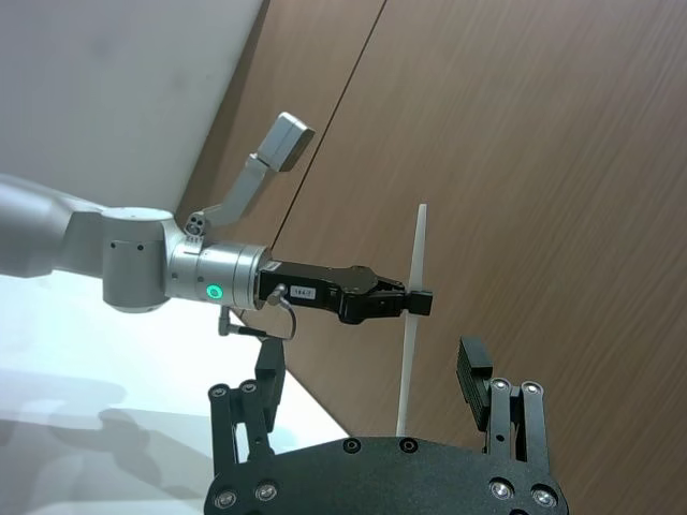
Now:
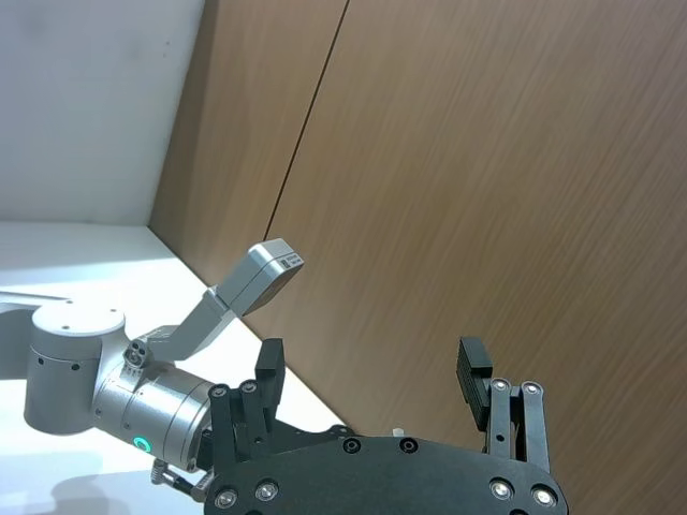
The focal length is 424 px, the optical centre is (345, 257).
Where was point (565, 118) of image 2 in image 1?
[541, 131]
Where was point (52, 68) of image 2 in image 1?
[108, 84]
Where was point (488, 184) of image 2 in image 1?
[476, 187]
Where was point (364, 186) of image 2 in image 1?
[367, 193]
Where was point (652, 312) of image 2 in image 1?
[615, 292]
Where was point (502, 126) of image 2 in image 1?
[489, 139]
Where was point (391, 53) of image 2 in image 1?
[399, 83]
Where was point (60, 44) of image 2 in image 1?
[119, 66]
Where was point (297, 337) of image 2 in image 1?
[294, 334]
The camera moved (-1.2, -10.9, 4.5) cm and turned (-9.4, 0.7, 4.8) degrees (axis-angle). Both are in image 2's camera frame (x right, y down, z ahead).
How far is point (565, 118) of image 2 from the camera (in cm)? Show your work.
Match in image 1: (541, 131)
Lens distortion: small
With the camera's turn undone = (541, 131) rotated by (9.4, -0.7, -4.8) degrees = (533, 34)
Shift in y = 34 - 118 = -84 px
Pixels from centre = 34 - 257 = -223 px
Depth = (focal length * move down - pixels from centre * move ahead) / shift = (424 * (-10.9) - (-223) * 4.5) / (-84) = (-4621.6 - (-1003.5)) / (-84) = -3618.1 / (-84) = 43.1 cm
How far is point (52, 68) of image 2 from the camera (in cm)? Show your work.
Match in image 1: (108, 84)
Lens distortion: small
With the camera's turn undone = (108, 84) rotated by (9.4, -0.7, -4.8) degrees = (63, 18)
Shift in y = 18 - 68 = -50 px
Pixels from centre = 18 - 257 = -239 px
Depth = (focal length * move down - pixels from centre * move ahead) / shift = (424 * (-10.9) - (-239) * 4.5) / (-50) = (-4621.6 - (-1075.5)) / (-50) = -3546.1 / (-50) = 70.9 cm
